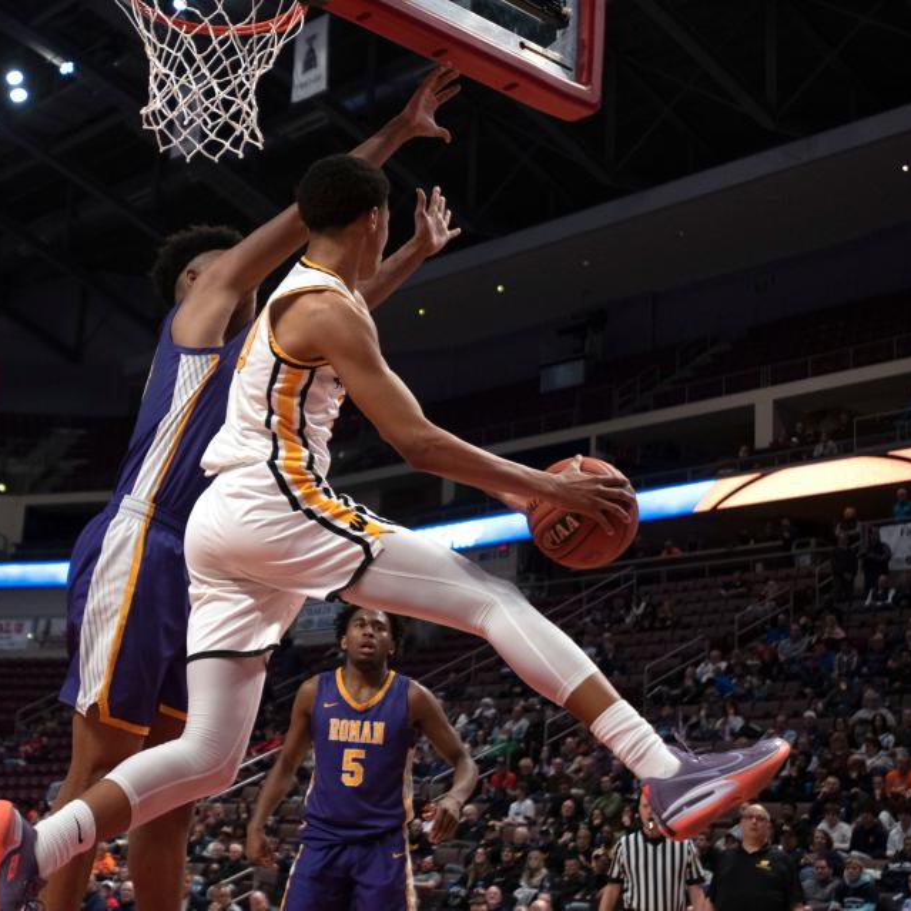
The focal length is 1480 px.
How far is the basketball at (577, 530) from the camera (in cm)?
406.2
